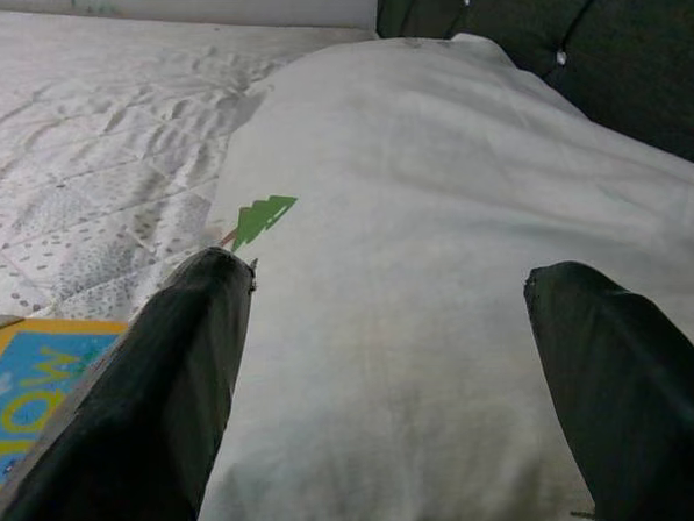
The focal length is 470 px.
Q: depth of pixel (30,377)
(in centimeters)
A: The camera is 32.5 centimeters from pixel (30,377).
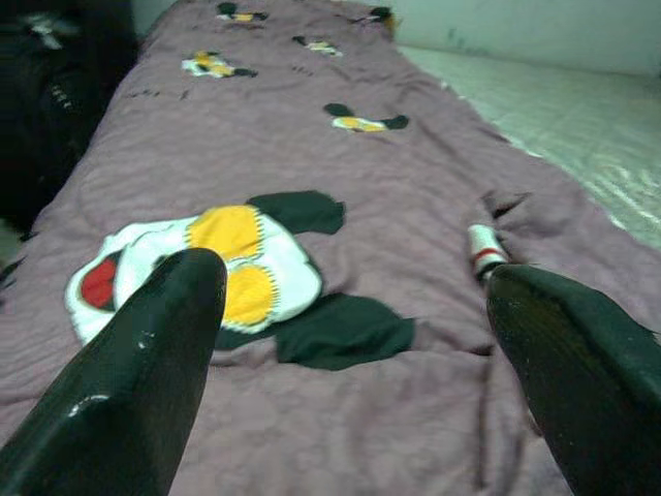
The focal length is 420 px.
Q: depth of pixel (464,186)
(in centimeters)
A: The camera is 51.8 centimeters from pixel (464,186).
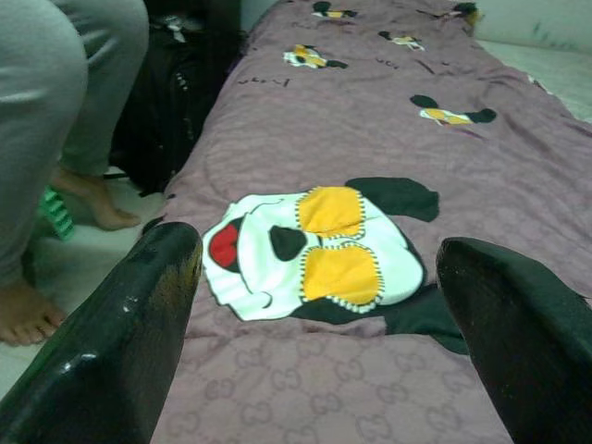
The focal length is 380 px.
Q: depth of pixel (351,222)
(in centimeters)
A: The camera is 35.2 centimeters from pixel (351,222).
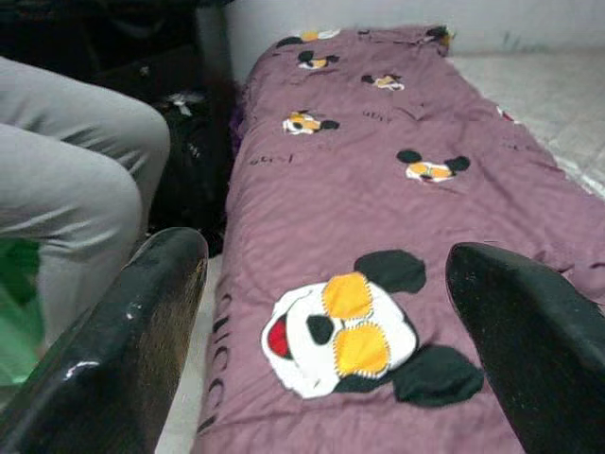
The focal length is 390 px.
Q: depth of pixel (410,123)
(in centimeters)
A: The camera is 92.1 centimeters from pixel (410,123).
